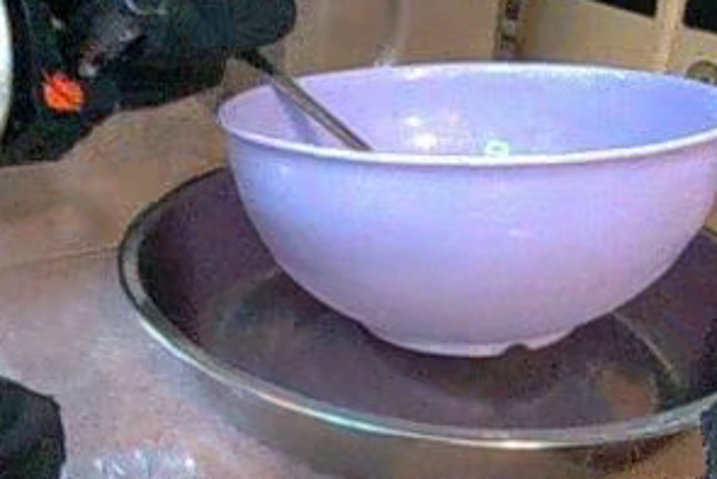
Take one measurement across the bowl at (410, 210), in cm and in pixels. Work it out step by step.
Physical size ~ 11.7 cm
Opposite edges: (246, 210), (710, 210)
Apparent size = 710 - 246 = 464 px
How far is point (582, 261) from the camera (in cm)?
22.8
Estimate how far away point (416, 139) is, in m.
0.327
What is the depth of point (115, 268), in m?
0.328
